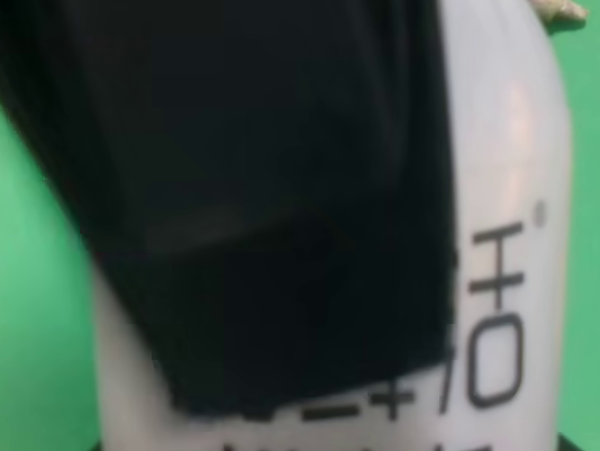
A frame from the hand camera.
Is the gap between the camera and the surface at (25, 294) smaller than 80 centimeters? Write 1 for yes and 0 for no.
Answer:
1
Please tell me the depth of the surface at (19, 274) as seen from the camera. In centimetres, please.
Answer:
Close to 35.4 centimeters.
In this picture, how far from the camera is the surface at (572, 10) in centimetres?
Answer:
Around 41.4 centimeters.
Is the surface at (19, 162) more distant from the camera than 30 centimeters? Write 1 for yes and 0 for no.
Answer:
1
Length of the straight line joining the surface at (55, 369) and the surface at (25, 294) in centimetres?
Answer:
It comes to 4.2 centimeters.
